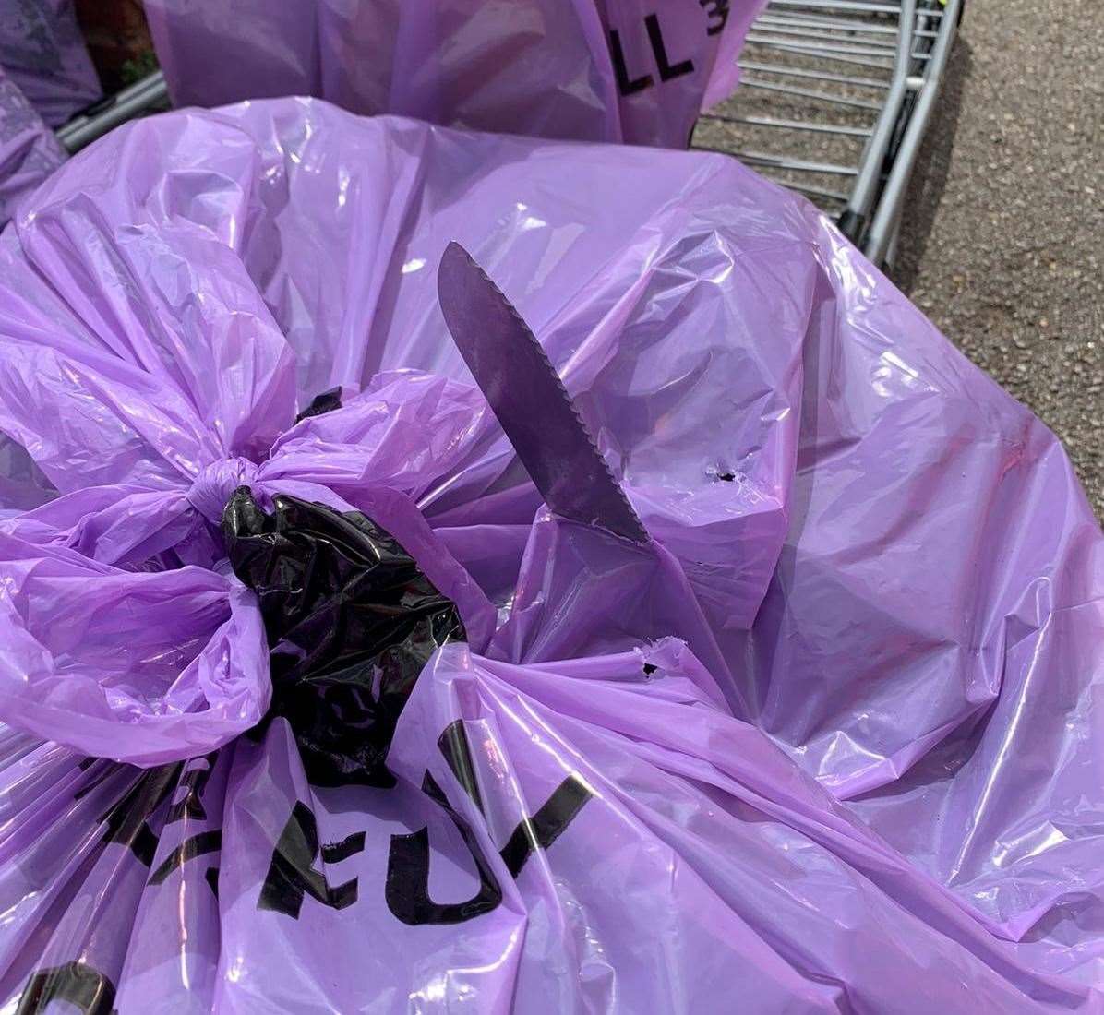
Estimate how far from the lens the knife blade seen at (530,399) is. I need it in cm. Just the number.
78.7
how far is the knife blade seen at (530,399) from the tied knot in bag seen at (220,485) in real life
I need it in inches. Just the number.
5.9
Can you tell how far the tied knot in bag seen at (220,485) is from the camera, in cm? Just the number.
77.2
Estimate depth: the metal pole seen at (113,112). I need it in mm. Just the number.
1238
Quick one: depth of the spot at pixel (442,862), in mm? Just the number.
731
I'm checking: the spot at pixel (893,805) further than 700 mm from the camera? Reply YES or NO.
YES
